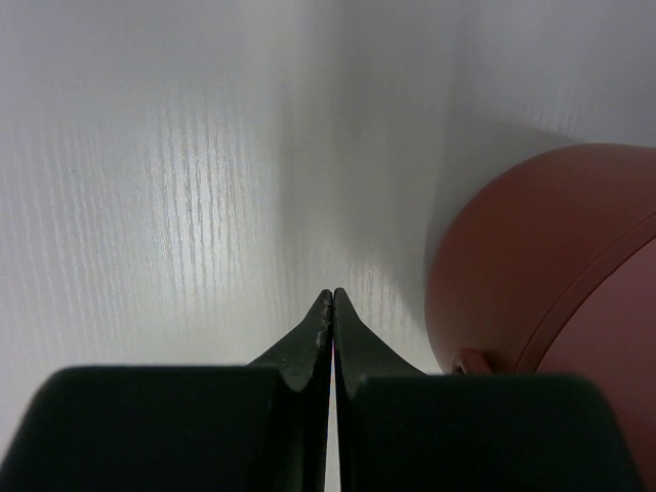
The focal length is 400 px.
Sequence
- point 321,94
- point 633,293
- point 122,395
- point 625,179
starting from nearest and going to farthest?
point 122,395, point 633,293, point 625,179, point 321,94

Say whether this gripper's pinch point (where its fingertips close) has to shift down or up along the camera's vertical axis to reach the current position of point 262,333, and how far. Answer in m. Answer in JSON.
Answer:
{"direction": "down", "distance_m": 0.025}

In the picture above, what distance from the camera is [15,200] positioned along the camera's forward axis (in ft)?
0.549

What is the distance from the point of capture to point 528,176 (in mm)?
169

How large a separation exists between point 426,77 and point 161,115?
0.369 ft

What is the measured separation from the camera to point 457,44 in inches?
6.64

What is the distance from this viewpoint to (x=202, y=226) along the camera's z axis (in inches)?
7.14

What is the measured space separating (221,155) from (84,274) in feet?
0.277

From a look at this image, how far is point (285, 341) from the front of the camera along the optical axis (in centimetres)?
9.5

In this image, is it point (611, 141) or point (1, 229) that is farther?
point (611, 141)

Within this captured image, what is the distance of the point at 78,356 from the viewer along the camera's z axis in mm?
195

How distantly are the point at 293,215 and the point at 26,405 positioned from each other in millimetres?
167

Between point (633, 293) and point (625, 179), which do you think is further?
point (625, 179)

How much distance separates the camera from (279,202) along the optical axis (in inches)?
7.16

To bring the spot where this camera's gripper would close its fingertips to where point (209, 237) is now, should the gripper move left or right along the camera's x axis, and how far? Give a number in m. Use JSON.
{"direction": "left", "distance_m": 0.055}

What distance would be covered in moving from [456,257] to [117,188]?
149mm

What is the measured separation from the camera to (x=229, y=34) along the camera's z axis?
6.17 inches

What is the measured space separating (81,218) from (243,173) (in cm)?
7.3

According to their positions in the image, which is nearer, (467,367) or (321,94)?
(467,367)

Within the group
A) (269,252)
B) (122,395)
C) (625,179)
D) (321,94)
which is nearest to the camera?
(122,395)

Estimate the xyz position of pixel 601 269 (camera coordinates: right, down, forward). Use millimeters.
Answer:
(73, 6, 108)

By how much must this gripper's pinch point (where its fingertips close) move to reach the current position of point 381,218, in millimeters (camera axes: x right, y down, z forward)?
(24, -32, 42)

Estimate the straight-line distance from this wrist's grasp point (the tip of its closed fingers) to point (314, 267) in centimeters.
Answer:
4.7

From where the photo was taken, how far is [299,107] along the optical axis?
0.555 feet

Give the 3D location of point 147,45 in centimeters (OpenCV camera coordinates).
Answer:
(-7.3, -7.9, 15.4)

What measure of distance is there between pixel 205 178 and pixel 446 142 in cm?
10.9

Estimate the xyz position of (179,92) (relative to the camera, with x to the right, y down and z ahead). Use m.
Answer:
(-0.062, -0.063, 0.161)
